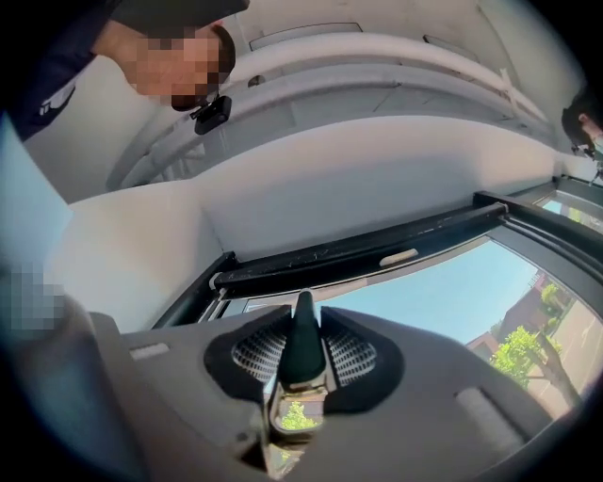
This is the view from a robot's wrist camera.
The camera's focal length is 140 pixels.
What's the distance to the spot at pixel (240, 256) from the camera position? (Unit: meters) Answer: About 0.411 m.
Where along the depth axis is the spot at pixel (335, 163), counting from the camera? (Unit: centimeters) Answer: About 30.2 cm.
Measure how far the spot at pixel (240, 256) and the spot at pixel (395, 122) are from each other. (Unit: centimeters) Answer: About 55.4 cm.
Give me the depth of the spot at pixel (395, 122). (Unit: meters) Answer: About 0.250 m.
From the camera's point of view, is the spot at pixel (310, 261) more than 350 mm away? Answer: Nope.
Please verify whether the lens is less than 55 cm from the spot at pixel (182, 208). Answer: Yep.
